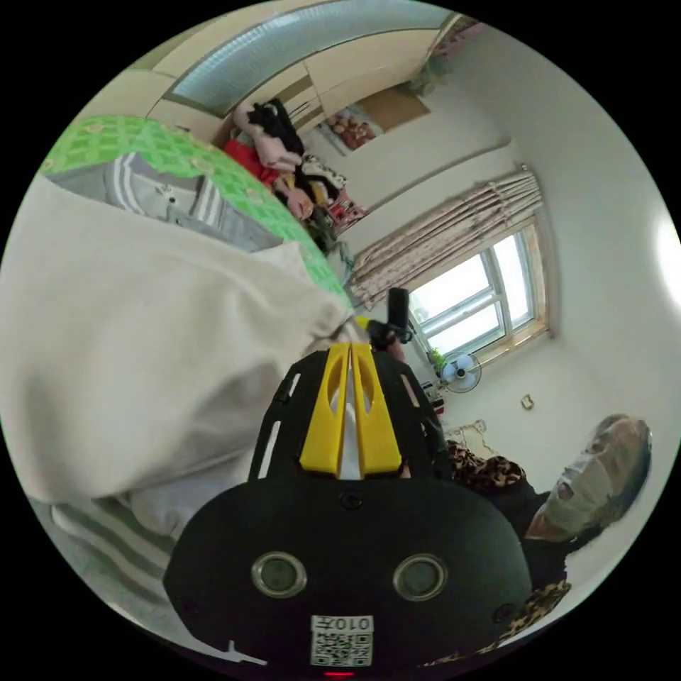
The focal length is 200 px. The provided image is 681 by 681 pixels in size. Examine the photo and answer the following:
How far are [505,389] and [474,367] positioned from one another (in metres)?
1.071

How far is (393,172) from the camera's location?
157.1 centimetres

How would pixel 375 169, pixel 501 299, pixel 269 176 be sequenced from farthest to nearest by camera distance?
pixel 501 299
pixel 375 169
pixel 269 176

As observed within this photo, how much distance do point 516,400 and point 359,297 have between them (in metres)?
2.960

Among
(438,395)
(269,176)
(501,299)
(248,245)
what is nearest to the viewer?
(248,245)

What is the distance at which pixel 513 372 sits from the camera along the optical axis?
2.638 metres

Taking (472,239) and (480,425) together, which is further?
(480,425)

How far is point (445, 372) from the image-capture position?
255.9 cm

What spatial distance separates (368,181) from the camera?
1.668 metres

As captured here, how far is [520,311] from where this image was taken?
8.720 feet

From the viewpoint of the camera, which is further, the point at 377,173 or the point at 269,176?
the point at 377,173

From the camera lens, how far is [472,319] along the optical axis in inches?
112.12

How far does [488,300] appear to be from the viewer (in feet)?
8.312

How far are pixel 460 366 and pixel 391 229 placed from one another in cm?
192.5

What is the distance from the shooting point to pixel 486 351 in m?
2.997

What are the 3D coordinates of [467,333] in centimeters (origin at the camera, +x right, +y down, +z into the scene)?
(214.4, -24.3, 303.4)

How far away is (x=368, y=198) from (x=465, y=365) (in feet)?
7.811

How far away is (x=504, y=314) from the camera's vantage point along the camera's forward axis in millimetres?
2569

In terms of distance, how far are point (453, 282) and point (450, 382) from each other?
4.761ft

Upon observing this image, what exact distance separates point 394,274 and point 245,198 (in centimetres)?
183.8

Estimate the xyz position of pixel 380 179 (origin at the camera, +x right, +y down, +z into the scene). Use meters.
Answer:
(0.402, -1.766, 1.639)

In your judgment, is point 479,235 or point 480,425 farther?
point 480,425

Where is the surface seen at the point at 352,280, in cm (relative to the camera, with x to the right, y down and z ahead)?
(10.4, -71.5, 207.0)
